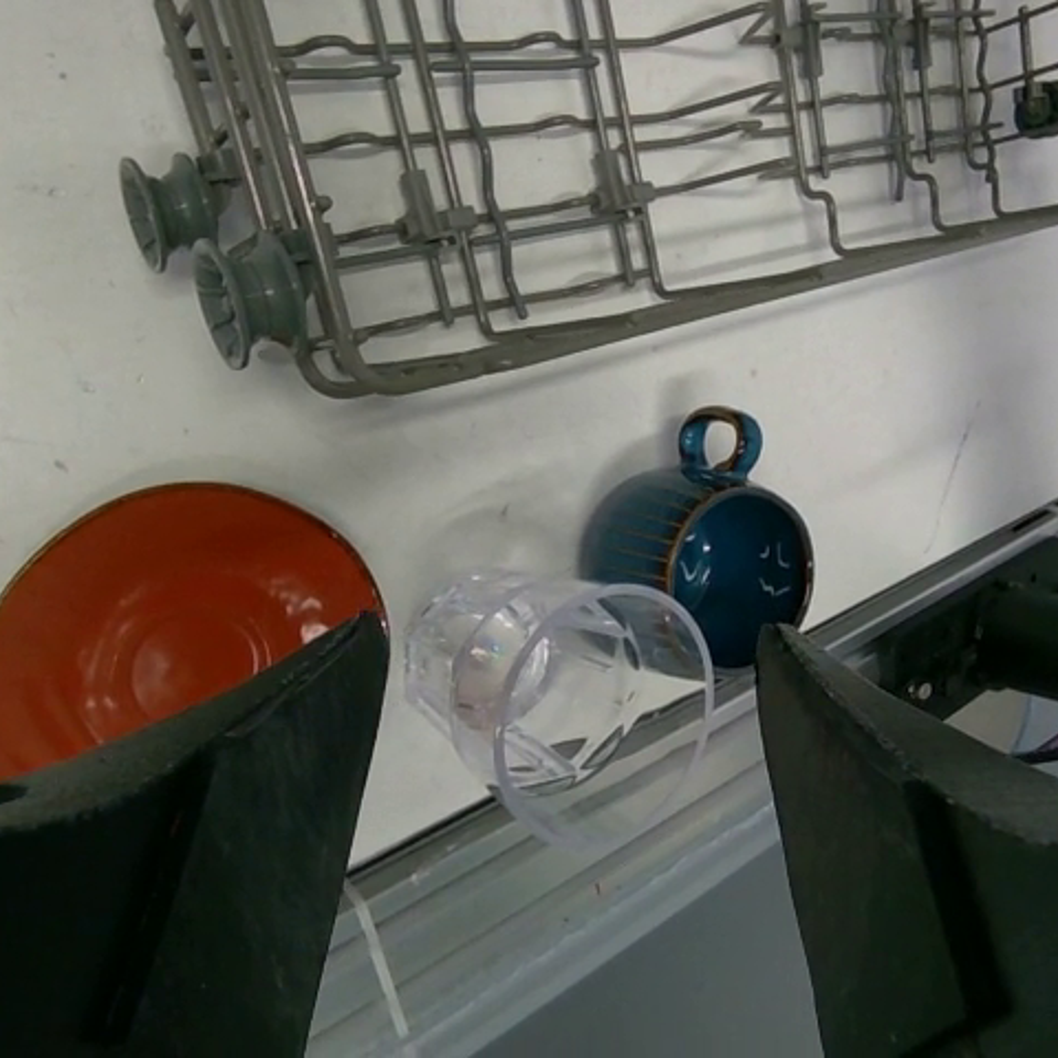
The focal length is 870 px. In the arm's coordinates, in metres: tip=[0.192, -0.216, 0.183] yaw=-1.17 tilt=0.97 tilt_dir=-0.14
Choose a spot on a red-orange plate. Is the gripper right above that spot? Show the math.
Red-orange plate: pixel (177, 589)
Spot straight below the gripper: (289, 550)
Error right in the image: about -0.033 m
Error up in the image: about -0.010 m
Image right, in the arm's axes = (cos(yaw), sin(yaw)) = (cos(-1.17), sin(-1.17)) = (0.390, -0.921)
Image up, in the arm's axes = (-sin(yaw), cos(yaw)) = (0.921, 0.390)
Move = error right * image right + error up * image up = -0.033 * (0.390, -0.921) + (-0.010) * (0.921, 0.390) = (-0.022, 0.026) m
Target = tip + move = (0.192, -0.216) + (-0.022, 0.026) = (0.170, -0.190) m
Distance to move = sqrt((-0.022)^2 + 0.026^2) = 0.034 m
Lined up (within 0.02 m)? 0.034 >= 0.02, so no
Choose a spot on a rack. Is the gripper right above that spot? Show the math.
Rack: pixel (937, 109)
Spot straight below the gripper: (289, 550)
Error right in the image: about 0.350 m
Error up in the image: about 0.220 m
Image right, in the arm's axes = (cos(yaw), sin(yaw)) = (cos(-1.17), sin(-1.17)) = (0.390, -0.921)
Image up, in the arm's axes = (-sin(yaw), cos(yaw)) = (0.921, 0.390)
Move = error right * image right + error up * image up = 0.350 * (0.390, -0.921) + 0.220 * (0.921, 0.390) = (0.339, -0.237) m
Target = tip + move = (0.192, -0.216) + (0.339, -0.237) = (0.531, -0.453) m
Distance to move = sqrt(0.339^2 + (-0.237)^2) = 0.414 m
Lined up (within 0.02 m)? 0.414 >= 0.02, so no
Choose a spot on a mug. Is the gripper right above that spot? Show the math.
Mug: pixel (686, 530)
Spot straight below the gripper: (289, 550)
Error right in the image: about 0.128 m
Error up in the image: about 0.004 m
Image right, in the arm's axes = (cos(yaw), sin(yaw)) = (cos(-1.17), sin(-1.17)) = (0.390, -0.921)
Image up, in the arm's axes = (-sin(yaw), cos(yaw)) = (0.921, 0.390)
Move = error right * image right + error up * image up = 0.128 * (0.390, -0.921) + 0.004 * (0.921, 0.390) = (0.054, -0.116) m
Target = tip + move = (0.192, -0.216) + (0.054, -0.116) = (0.246, -0.332) m
Distance to move = sqrt(0.054^2 + (-0.116)^2) = 0.128 m
Lined up (within 0.02 m)? 0.128 >= 0.02, so no
